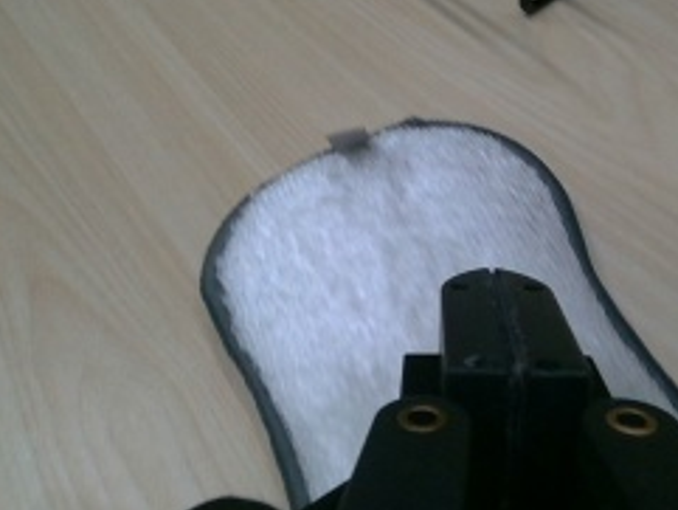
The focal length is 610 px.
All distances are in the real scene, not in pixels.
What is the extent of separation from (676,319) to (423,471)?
0.381ft

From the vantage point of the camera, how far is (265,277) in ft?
0.571

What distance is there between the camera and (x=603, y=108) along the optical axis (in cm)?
18.6

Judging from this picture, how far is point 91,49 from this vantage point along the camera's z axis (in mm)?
249

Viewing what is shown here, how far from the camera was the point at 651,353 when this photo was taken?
143mm

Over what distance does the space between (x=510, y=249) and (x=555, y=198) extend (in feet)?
0.073

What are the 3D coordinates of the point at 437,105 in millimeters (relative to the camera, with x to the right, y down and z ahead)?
(33, -49, 200)

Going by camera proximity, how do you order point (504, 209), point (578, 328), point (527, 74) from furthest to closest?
1. point (527, 74)
2. point (504, 209)
3. point (578, 328)

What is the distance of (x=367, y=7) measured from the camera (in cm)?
23.3

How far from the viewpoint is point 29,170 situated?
221 mm

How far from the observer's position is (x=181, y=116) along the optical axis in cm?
22.0

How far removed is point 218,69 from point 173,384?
0.118 meters

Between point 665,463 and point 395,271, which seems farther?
point 395,271

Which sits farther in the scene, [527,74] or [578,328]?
[527,74]

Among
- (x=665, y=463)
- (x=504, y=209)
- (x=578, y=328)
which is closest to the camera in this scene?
(x=665, y=463)

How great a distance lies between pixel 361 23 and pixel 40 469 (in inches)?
6.84

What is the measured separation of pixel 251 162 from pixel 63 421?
9.1cm

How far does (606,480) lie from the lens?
0.059 m

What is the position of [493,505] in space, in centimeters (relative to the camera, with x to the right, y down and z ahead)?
(2.0, 3.2, 7.4)

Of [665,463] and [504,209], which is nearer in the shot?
[665,463]

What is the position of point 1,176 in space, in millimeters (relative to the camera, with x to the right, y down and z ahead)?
(-111, -26, 222)

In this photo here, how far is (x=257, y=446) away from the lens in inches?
6.04
